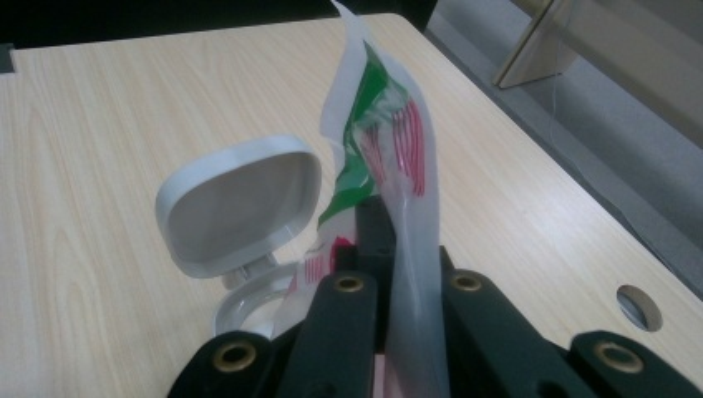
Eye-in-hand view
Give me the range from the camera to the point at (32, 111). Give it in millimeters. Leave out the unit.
333
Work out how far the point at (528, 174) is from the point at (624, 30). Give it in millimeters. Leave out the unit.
1238
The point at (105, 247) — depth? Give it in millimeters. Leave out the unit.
280
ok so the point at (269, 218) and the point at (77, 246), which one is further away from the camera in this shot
point at (77, 246)
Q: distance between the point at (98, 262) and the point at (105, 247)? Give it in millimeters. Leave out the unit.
13
